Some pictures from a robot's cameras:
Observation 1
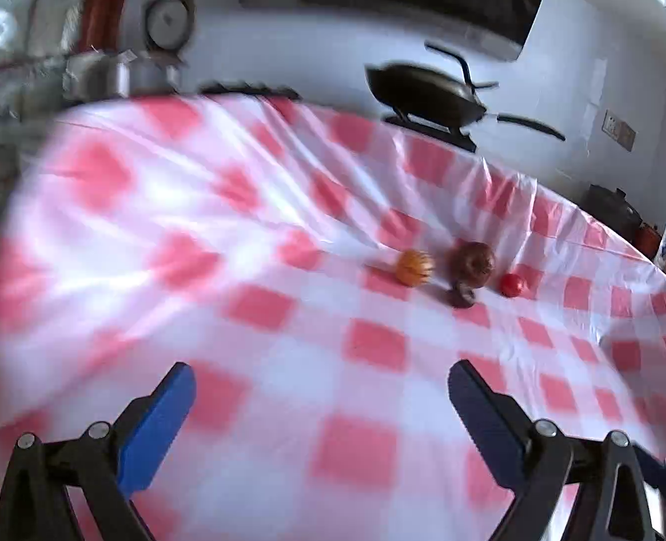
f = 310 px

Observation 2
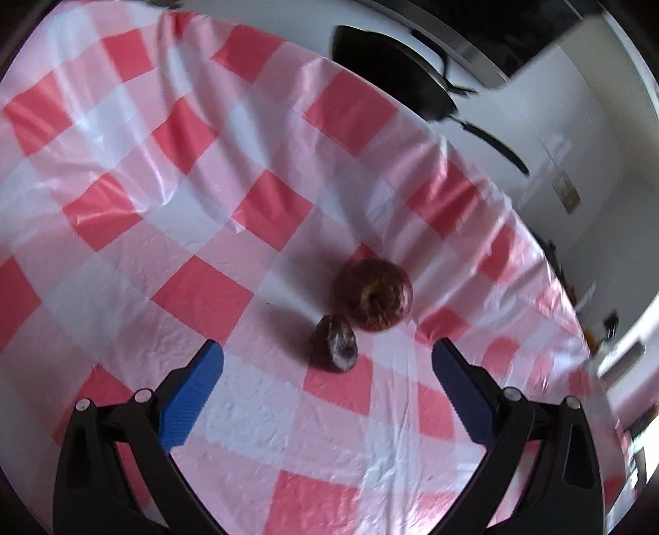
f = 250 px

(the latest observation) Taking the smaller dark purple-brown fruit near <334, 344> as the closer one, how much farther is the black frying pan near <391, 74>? 16.9 centimetres
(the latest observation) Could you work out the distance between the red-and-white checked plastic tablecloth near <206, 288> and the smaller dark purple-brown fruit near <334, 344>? 9.5 centimetres
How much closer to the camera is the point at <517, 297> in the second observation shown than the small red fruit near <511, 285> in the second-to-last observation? 17.7 centimetres
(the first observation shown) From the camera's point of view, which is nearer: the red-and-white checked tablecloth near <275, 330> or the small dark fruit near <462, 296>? The red-and-white checked tablecloth
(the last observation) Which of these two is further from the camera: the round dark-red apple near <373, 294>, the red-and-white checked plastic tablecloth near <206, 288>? The round dark-red apple
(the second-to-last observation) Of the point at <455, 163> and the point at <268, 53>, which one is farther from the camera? The point at <268, 53>
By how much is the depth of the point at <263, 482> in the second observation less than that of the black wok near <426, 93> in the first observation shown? 44.3 centimetres
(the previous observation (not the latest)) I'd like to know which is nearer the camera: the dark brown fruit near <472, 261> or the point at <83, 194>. The point at <83, 194>
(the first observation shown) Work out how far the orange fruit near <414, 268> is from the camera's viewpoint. 35.4 centimetres
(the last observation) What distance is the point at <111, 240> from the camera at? 13.1 centimetres
